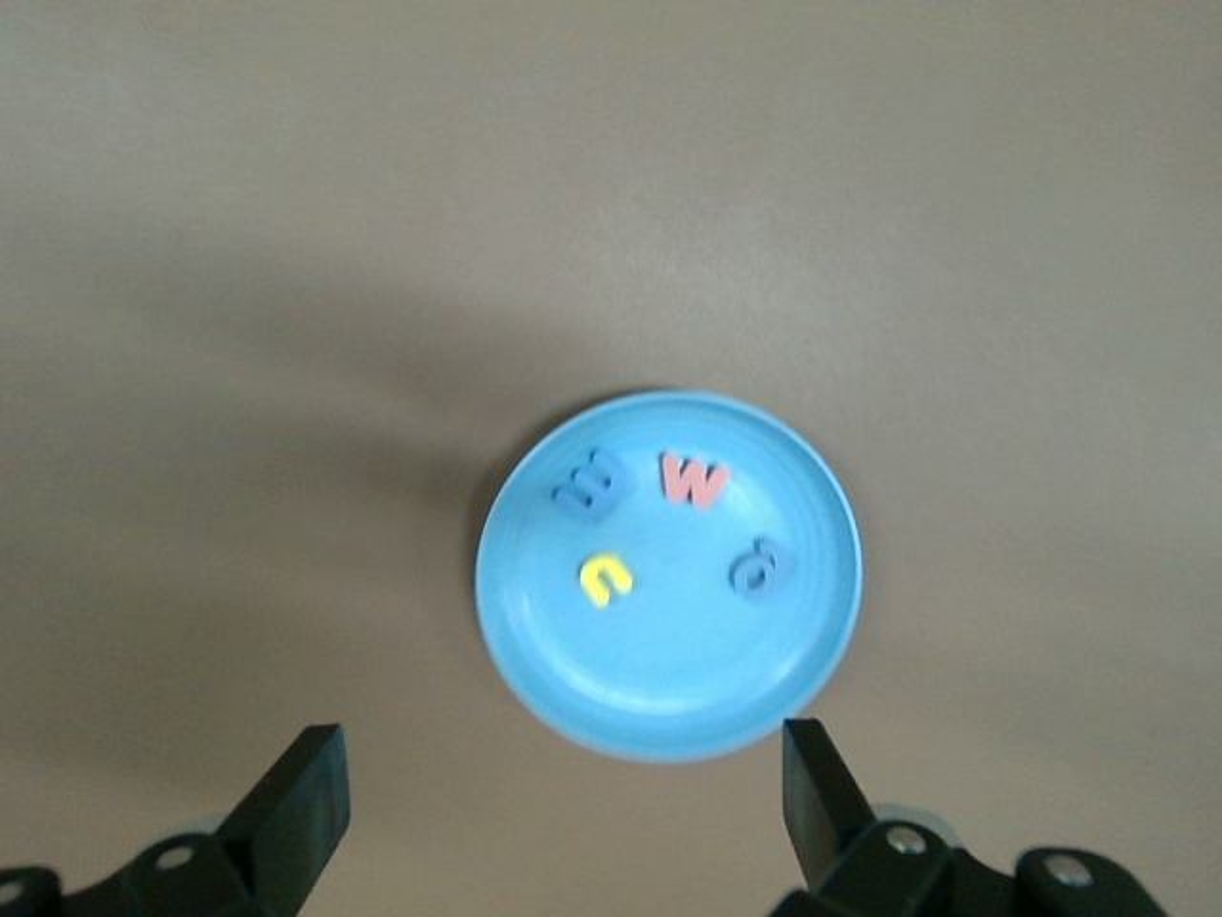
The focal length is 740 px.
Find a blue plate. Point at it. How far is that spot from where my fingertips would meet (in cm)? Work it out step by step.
Where the fingertips would meet: at (566, 730), depth ≈ 16.4 cm
Blue plate: at (669, 564), depth ≈ 39.0 cm
Forward = object depth - fingertip depth = 39.0 - 16.4 = 22.6 cm
Right of the fingertips ≈ 3.9 cm
Down from the fingertips ≈ -0.6 cm
Straight-line distance = √(forward² + right² + down²) = √(22.6² + 3.9² + (-0.6)²) = 22.9 cm
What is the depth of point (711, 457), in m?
0.38
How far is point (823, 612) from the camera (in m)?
0.39
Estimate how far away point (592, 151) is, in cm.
35.2
